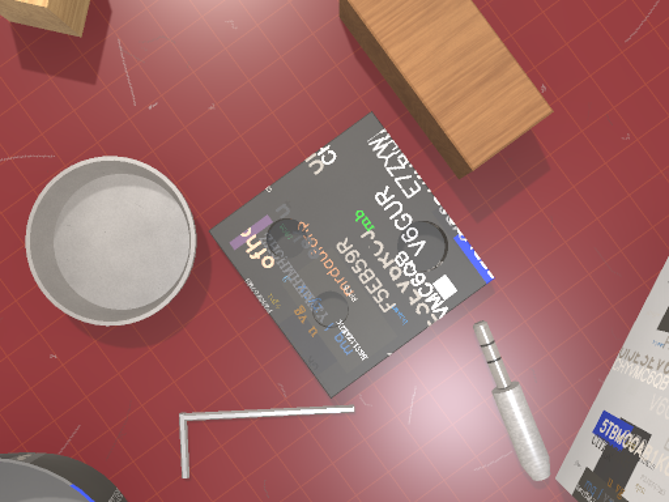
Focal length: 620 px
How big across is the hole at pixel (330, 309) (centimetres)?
1.6 cm
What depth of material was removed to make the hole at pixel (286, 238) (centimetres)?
0.9 cm
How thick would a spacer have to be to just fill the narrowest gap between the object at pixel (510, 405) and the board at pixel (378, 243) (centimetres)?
1.1 cm
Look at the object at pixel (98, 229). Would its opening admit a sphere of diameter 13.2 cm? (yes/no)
No
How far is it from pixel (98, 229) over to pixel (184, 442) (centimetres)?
10.0 cm
